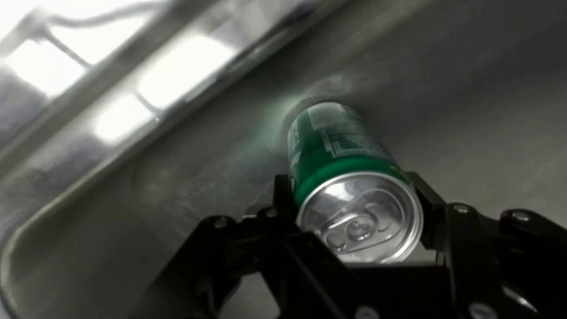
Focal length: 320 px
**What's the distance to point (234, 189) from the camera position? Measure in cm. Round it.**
24 centimetres

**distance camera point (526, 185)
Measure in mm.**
242 millimetres

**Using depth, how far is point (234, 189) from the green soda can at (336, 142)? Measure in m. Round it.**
0.11 metres

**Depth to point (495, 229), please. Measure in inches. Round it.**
5 inches

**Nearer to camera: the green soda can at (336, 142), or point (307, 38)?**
the green soda can at (336, 142)

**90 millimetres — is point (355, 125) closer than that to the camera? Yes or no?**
no

